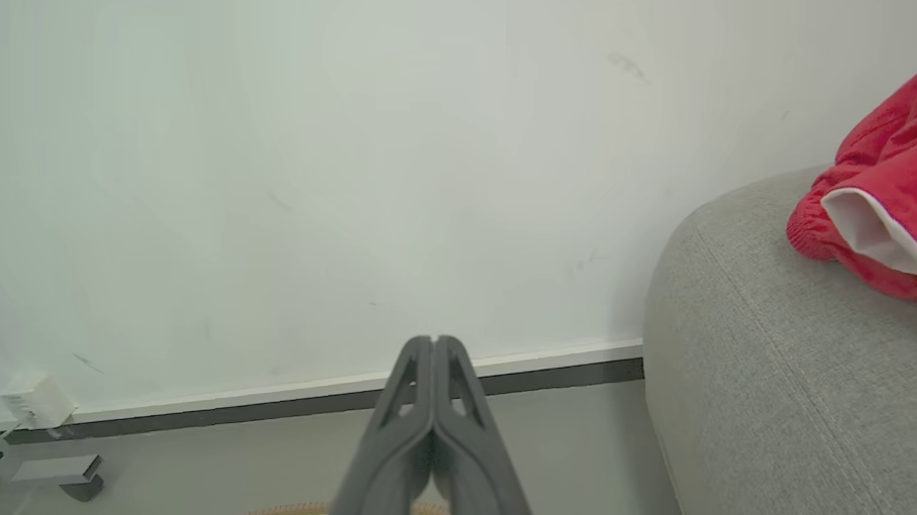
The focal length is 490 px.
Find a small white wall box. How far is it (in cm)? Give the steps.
Location: (39, 405)
Edge pixels: (26, 385), (56, 426)
Apparent span = √((56 - 26)² + (426 - 385)²) = 51 px
Actual span ≈ 9.4 cm
Depth = focal length × actual span / apparent span = 490 × 9.4 / 51 = 90.3 cm
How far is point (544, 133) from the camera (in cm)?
54.3
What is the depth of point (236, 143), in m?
0.59
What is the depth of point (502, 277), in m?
0.66
